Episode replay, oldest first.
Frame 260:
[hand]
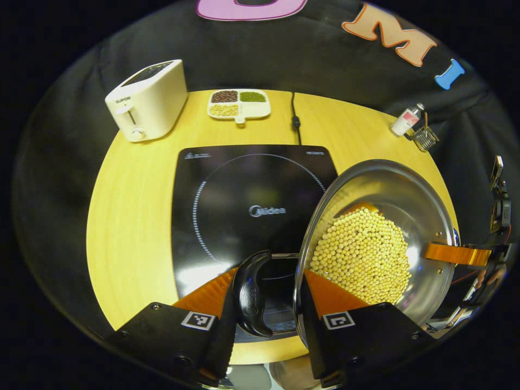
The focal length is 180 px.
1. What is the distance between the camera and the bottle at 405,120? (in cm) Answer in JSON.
{"value_cm": 37.8}
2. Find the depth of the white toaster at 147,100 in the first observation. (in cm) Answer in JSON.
{"value_cm": 21.6}
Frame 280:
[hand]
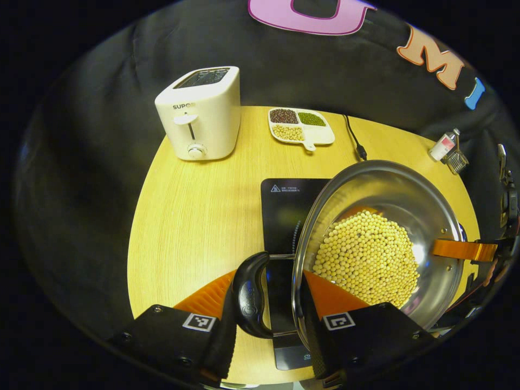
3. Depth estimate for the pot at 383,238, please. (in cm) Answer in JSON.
{"value_cm": 18.0}
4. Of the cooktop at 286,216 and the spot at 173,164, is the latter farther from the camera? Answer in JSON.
{"value": true}
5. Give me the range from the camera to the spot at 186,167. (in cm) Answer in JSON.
{"value_cm": 31.3}
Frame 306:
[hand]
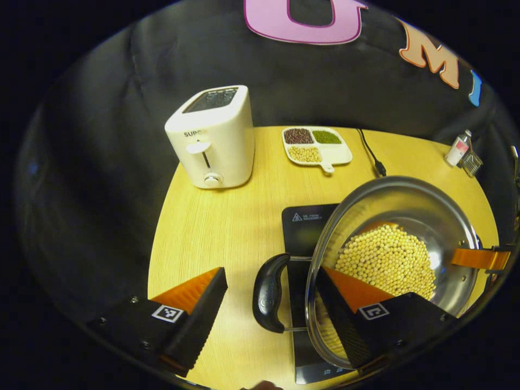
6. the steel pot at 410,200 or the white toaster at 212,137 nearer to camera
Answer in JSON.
{"value": "steel pot"}
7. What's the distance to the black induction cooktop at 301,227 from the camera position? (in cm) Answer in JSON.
{"value_cm": 22.5}
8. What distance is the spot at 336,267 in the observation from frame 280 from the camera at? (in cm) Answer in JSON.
{"value_cm": 16.3}
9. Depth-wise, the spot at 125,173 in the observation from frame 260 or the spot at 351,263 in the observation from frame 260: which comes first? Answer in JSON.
{"value": "spot at 351,263 in the observation from frame 260"}
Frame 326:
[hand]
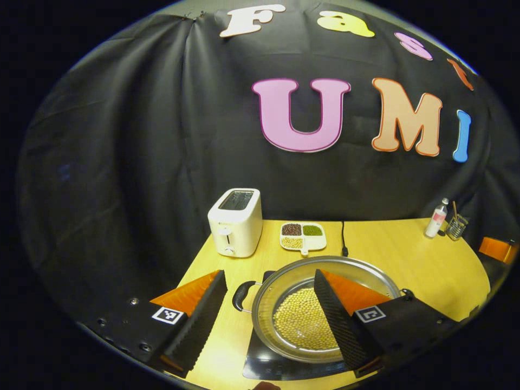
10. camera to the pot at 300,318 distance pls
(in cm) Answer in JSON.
{"value_cm": 21.8}
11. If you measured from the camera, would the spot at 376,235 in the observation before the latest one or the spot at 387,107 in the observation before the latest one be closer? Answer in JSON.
{"value": "spot at 376,235 in the observation before the latest one"}
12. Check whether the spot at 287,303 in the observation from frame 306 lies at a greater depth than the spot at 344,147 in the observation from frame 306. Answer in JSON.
{"value": false}
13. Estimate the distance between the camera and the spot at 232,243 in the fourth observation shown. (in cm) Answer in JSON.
{"value_cm": 43.0}
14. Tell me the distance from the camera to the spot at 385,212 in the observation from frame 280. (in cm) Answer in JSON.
{"value_cm": 19.2}
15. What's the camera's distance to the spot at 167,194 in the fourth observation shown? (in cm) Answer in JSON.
{"value_cm": 55.1}
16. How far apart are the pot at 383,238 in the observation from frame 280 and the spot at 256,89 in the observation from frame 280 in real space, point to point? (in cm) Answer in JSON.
{"value_cm": 45.0}
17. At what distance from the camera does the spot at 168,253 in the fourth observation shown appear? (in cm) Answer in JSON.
{"value_cm": 58.2}
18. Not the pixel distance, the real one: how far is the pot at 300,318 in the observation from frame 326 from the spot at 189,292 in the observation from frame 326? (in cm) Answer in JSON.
{"value_cm": 23.7}
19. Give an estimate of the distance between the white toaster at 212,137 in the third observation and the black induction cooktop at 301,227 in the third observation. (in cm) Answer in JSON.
{"value_cm": 19.3}
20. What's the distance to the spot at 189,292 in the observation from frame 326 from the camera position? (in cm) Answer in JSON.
{"value_cm": 9.1}
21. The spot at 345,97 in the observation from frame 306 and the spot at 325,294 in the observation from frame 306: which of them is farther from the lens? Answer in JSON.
{"value": "spot at 345,97 in the observation from frame 306"}
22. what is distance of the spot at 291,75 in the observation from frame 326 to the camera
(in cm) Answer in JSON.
{"value_cm": 39.8}
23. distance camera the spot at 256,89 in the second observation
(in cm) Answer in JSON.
{"value_cm": 36.7}
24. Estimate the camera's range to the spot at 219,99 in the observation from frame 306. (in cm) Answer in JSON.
{"value_cm": 28.4}
